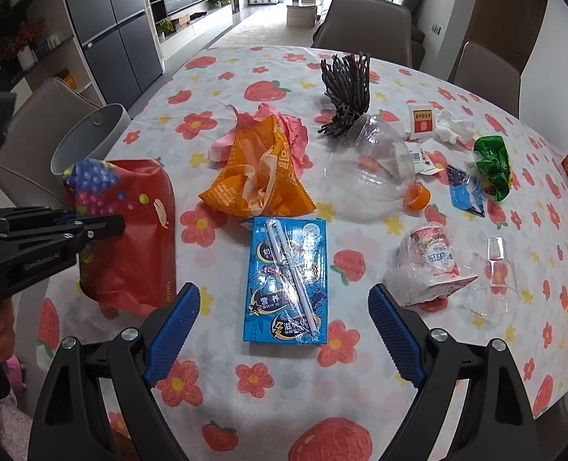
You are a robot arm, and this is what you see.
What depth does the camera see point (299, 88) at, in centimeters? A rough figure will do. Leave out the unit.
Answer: 37
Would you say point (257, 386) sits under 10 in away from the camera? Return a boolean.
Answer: true
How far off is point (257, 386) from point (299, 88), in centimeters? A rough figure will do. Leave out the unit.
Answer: 44
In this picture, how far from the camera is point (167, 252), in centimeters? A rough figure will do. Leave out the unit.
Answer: 21
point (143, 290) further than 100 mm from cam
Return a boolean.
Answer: true
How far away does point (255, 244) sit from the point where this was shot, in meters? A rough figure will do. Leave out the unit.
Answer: 0.20
